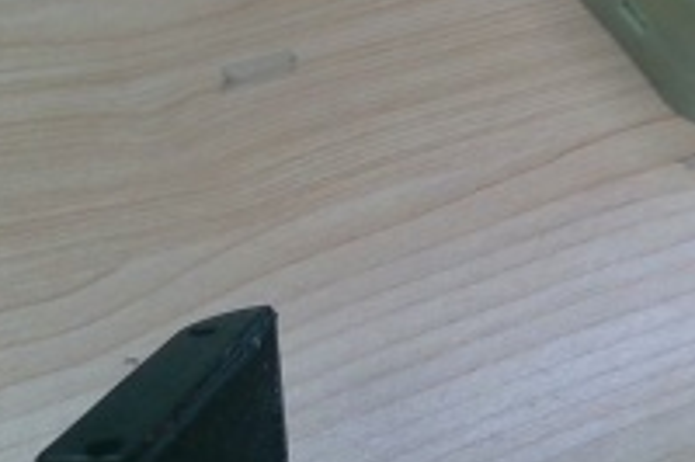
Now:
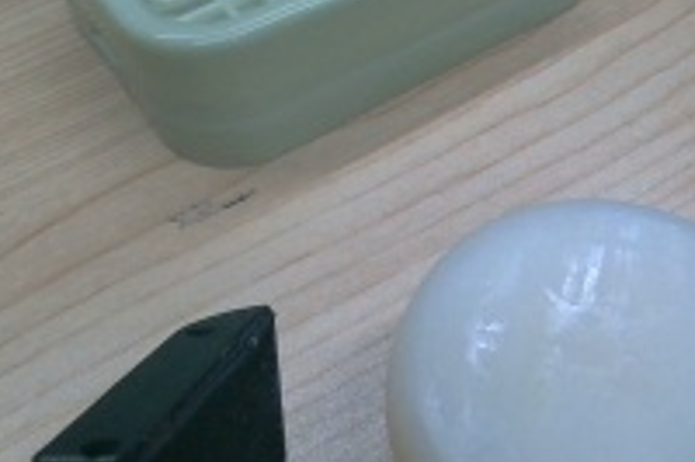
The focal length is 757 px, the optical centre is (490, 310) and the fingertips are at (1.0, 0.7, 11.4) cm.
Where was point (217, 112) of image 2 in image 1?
out of view
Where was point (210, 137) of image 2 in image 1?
out of view
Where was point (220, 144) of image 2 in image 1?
out of view
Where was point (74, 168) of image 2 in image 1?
[596, 105]
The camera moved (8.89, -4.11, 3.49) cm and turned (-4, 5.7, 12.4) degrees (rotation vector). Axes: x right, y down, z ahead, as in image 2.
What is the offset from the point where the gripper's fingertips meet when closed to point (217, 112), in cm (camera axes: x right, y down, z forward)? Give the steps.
Same point in image 1: out of view, so can't triangulate
Depth ≈ 16.0 cm
Right of the camera = (x − centre x) × depth ÷ focal length = (217 − 490) × 16.0 ÷ 757 = -5.8 cm
Down from the camera = (y − centre y) × depth ÷ focal length = (112 − 310) × 16.0 ÷ 757 = -4.2 cm
Offset = (right, down, depth) − fingertips = (-5.8, -4.2, 16.0) − (1.0, 0.7, 11.4) = (-6.8, -4.9, 4.6) cm
Between the fingers? no
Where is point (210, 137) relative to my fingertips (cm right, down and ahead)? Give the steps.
Same point in image 1: out of view, so can't triangulate
Depth ≈ 16.5 cm
Right of the camera = (x − centre x) × depth ÷ focal length = (210 − 490) × 16.5 ÷ 757 = -6.1 cm
Down from the camera = (y − centre y) × depth ÷ focal length = (137 − 310) × 16.5 ÷ 757 = -3.8 cm
Offset = (right, down, depth) − fingertips = (-6.1, -3.8, 16.5) − (1.0, 0.7, 11.4) = (-7.1, -4.5, 5.1) cm
Between the fingers? no
